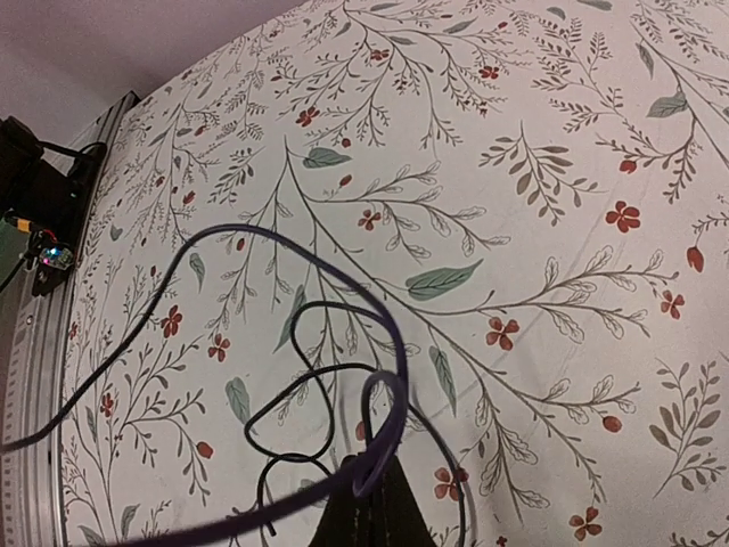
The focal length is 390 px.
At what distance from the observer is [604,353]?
12.9cm

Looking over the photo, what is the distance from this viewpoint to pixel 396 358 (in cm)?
15.9

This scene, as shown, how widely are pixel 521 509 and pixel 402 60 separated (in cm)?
27.5

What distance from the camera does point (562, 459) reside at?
11.8cm

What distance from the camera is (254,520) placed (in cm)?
14.5

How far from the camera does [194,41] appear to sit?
0.428 metres

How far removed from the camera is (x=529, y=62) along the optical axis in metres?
0.210

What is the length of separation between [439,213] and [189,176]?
20.2 centimetres

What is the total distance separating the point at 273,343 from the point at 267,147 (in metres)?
0.143

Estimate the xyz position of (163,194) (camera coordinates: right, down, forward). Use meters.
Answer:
(-0.163, -0.062, 0.279)

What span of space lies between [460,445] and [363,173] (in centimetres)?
14.7

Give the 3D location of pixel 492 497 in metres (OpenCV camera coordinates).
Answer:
(0.046, 0.083, 0.121)

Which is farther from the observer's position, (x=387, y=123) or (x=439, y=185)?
(x=387, y=123)

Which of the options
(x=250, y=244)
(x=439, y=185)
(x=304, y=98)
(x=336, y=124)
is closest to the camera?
(x=439, y=185)

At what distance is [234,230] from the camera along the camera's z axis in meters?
0.228

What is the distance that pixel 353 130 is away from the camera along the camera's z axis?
0.231 m

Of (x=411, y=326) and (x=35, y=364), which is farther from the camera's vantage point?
(x=35, y=364)

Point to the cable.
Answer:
[387, 386]
